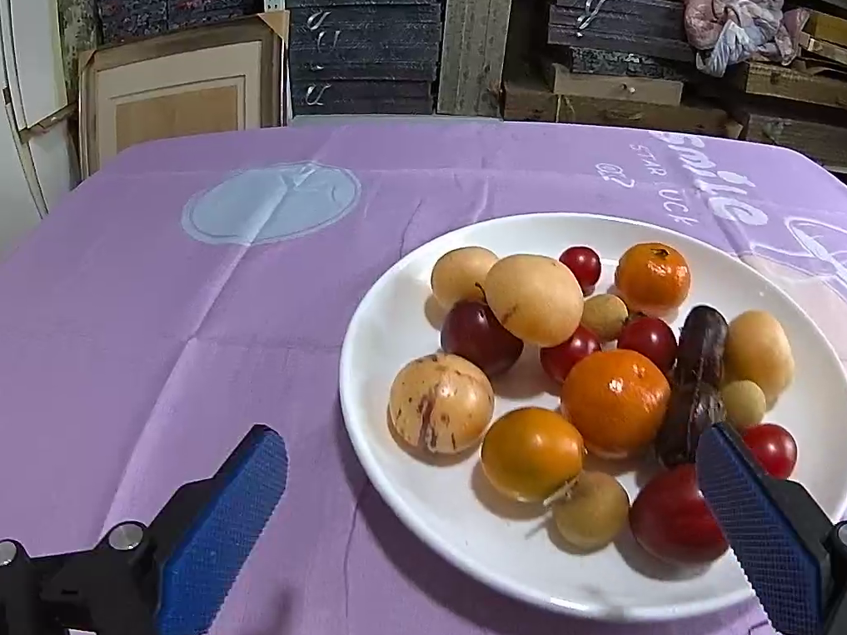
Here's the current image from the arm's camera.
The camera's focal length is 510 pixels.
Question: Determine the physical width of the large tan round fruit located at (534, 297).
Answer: 4.8cm

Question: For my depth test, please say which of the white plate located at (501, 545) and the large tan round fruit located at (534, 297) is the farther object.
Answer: The large tan round fruit

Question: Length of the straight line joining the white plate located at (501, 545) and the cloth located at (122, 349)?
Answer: 25.7cm

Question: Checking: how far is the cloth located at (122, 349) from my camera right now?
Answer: 25.9cm

